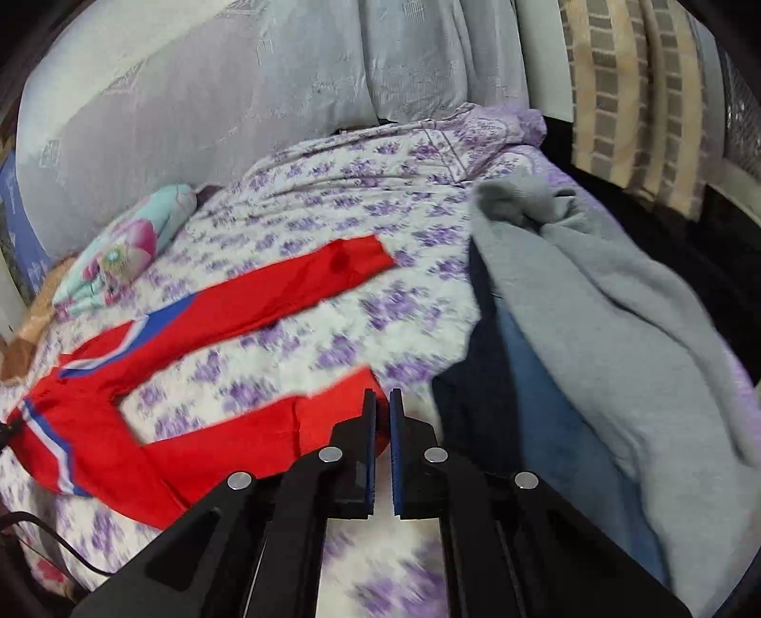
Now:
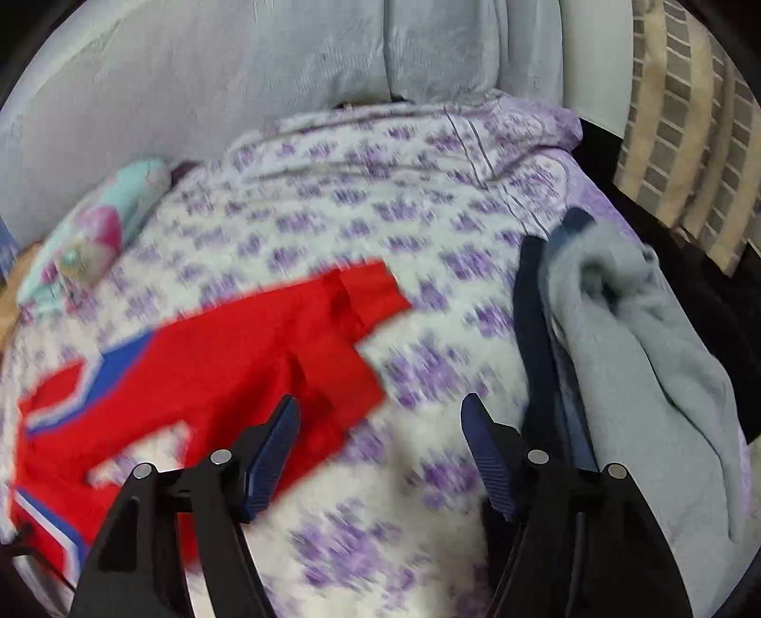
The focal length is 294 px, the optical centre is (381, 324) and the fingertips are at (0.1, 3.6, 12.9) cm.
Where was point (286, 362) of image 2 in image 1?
[293, 304]
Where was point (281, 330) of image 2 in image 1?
[288, 285]
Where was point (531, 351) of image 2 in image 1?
[479, 284]
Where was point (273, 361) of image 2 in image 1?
[283, 303]
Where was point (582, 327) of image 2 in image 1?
[490, 240]
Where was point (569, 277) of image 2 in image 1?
[473, 203]
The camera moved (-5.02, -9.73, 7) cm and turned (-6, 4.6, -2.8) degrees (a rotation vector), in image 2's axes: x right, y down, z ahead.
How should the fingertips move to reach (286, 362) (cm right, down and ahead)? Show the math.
Same point in image 1: (293, 304)
Lens distortion: small
With the camera's turn undone = (293, 304) rotated by (6, -4.6, 2.8) degrees = (267, 267)
Disparity in y = 267 - 362 = -95 px
Pixels from centre = 267 - 324 = -57 px
Depth = (focal length * move down - pixels from centre * move ahead) / disparity = (294 * (-9.73) - (-57) * 7) / (-95) = (-2860.62 - (-399)) / (-95) = -2461.62 / (-95) = 25.9 cm
Right of the camera ≈ -8.7 cm
Down from the camera ≈ 3.5 cm
From the fingertips = (right, down, depth) - fingertips = (-8.7, 3.5, 25.9) - (0.1, 3.6, 12.9) = (-8.8, -0.1, 13.0) cm
Is that point where the fingertips would close? no
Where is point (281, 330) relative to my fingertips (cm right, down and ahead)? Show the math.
Same point in image 1: (288, 285)
Lens distortion: small
With the camera's turn undone = (288, 285) rotated by (6, -4.6, 2.8) degrees = (262, 246)
Disparity in y = 246 - 330 = -84 px
Pixels from centre = 246 - 324 = -78 px
Depth = (focal length * move down - pixels from centre * move ahead) / disparity = (294 * (-9.73) - (-78) * 7) / (-84) = (-2860.62 - (-546)) / (-84) = -2314.62 / (-84) = 27.6 cm
Right of the camera ≈ -9.8 cm
Down from the camera ≈ 0.6 cm
From the fingertips = (right, down, depth) - fingertips = (-9.8, 0.6, 27.6) - (0.1, 3.6, 12.9) = (-9.9, -3.0, 14.7) cm
Is that point where the fingertips would close? no
